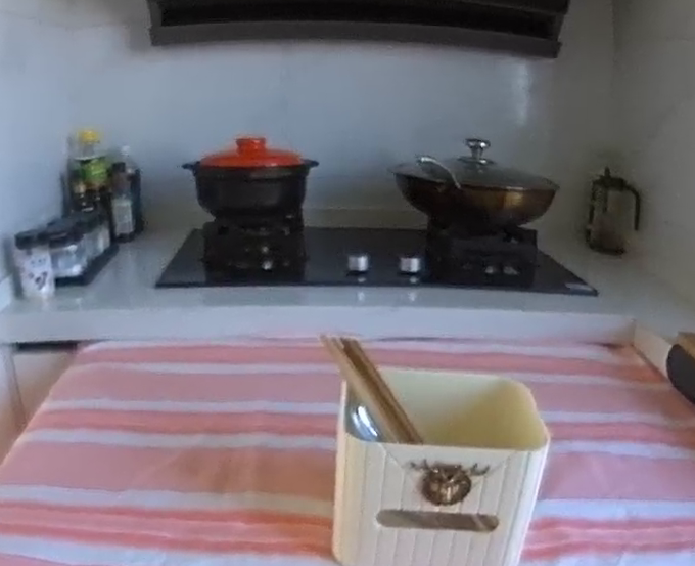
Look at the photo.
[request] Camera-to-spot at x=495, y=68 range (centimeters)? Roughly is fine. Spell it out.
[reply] One hundred forty-one centimetres
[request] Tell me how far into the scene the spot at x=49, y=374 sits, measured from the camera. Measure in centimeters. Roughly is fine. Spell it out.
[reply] Ninety-two centimetres
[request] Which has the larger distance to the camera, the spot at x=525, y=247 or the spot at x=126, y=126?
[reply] The spot at x=126, y=126
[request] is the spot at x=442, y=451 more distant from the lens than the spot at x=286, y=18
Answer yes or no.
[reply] No
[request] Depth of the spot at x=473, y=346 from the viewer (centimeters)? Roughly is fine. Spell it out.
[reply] Ninety-three centimetres
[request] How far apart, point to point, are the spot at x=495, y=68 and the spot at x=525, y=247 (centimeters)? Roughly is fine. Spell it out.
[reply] Fifty centimetres
